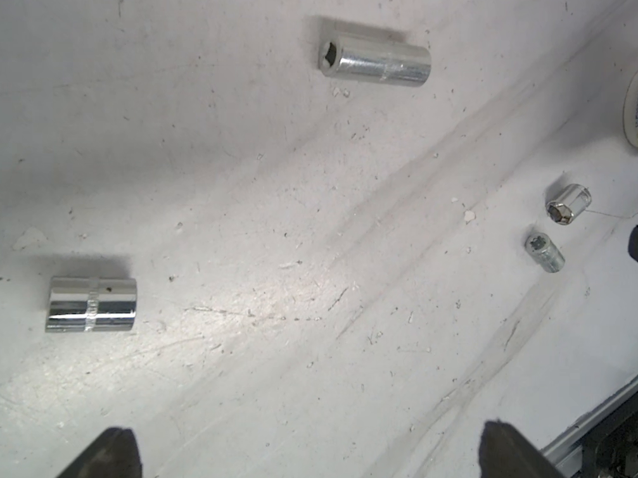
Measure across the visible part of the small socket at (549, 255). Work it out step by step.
Physical span ≈ 2.8 cm
Edge pixels: (529, 235), (561, 268)
Span in pixels = √((561 - 529)² + (268 - 235)²) = 46 px
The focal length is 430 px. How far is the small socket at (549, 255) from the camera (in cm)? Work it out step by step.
Depth = focal length × physical span / span in pixels = 430 × 2.8 / 46 = 26.2 cm
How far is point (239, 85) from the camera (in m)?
0.160
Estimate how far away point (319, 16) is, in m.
0.170
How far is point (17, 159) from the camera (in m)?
0.130
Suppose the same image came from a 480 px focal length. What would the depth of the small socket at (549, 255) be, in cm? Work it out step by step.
Depth = focal length × physical span / span in pixels = 480 × 2.8 / 46 = 29.2 cm
